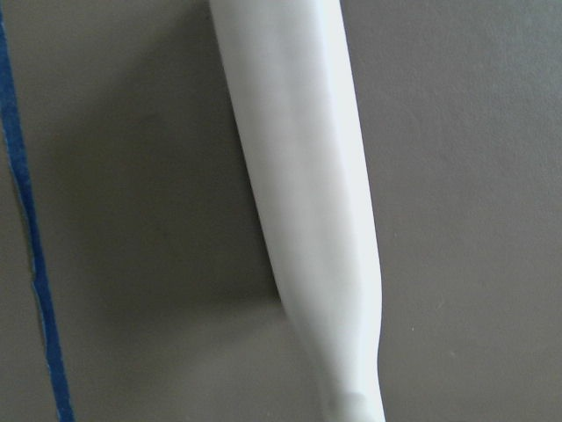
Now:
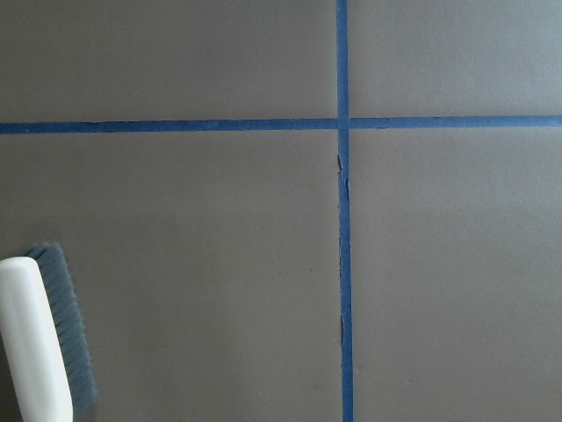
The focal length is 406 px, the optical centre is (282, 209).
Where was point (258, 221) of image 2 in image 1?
out of view
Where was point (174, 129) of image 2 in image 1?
out of view
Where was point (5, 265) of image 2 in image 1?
out of view
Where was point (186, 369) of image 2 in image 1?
[539, 229]
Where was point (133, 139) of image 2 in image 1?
out of view
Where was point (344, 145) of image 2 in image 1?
out of view
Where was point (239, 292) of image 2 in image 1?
out of view
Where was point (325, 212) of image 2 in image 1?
out of view
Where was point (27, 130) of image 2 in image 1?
out of view
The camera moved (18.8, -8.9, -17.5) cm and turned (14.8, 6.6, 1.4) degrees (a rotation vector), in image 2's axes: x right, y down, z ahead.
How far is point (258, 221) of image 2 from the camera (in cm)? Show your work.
Same point in image 1: out of view, so can't triangulate
Depth ≈ 37.3 cm
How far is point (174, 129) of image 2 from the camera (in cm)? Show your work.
Same point in image 1: out of view, so can't triangulate
Depth ≈ 36.8 cm
